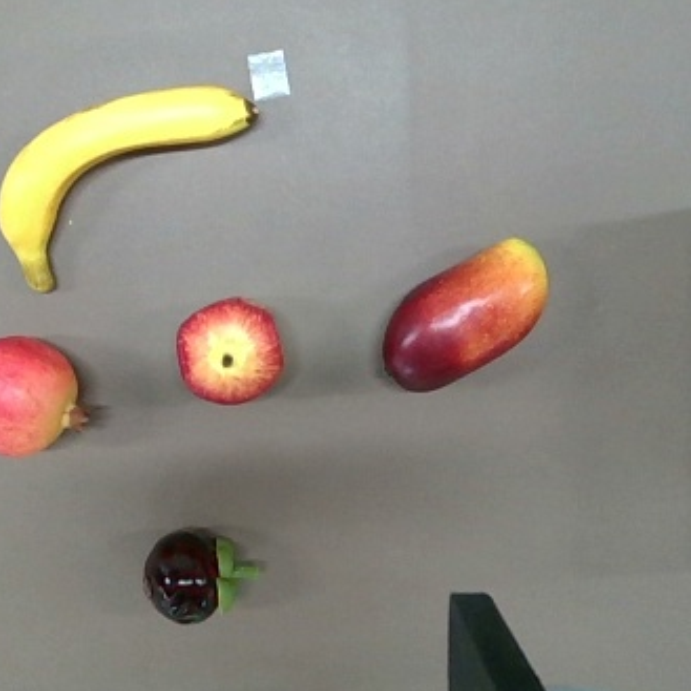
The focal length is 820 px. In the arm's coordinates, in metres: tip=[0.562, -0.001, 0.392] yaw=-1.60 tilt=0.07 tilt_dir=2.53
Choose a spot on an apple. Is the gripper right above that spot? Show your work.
Apple: at (232, 351)
Going straight down, the gripper lands at: (270, 325)
Offset right in the picture ≈ -0.023 m
Offset up in the picture ≈ -0.013 m
Picture right, in the arm's axes = (cos(yaw), sin(yaw)) = (cos(-1.60), sin(-1.60)) = (-0.029, -1.000)
Picture up, in the arm's axes = (-sin(yaw), cos(yaw)) = (1.000, -0.029)
Move = offset right * picture right + offset up * picture up = -0.023 * (-0.029, -1.000) + (-0.013) * (1.000, -0.029) = (-0.012, 0.023) m
New position = tip + move = (0.562, -0.001) + (-0.012, 0.023) = (0.550, 0.022) m
Distance to move = sqrt((-0.012)^2 + 0.023^2) = 0.026 m
Lined up (within 0.02 m)? 0.026 >= 0.02, so no
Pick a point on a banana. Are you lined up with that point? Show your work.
Banana: at (112, 152)
Going straight down, the gripper lands at: (270, 325)
Offset right in the picture ≈ -0.099 m
Offset up in the picture ≈ 0.110 m
Picture right, in the arm's axes = (cos(yaw), sin(yaw)) = (cos(-1.60), sin(-1.60)) = (-0.029, -1.000)
Picture up, in the arm's axes = (-sin(yaw), cos(yaw)) = (1.000, -0.029)
Move = offset right * picture right + offset up * picture up = -0.099 * (-0.029, -1.000) + 0.110 * (1.000, -0.029) = (0.113, 0.096) m
New position = tip + move = (0.562, -0.001) + (0.113, 0.096) = (0.675, 0.095) m
Distance to move = sqrt(0.113^2 + 0.096^2) = 0.148 m
Lined up (within 0.02 m)? 0.148 >= 0.02, so no
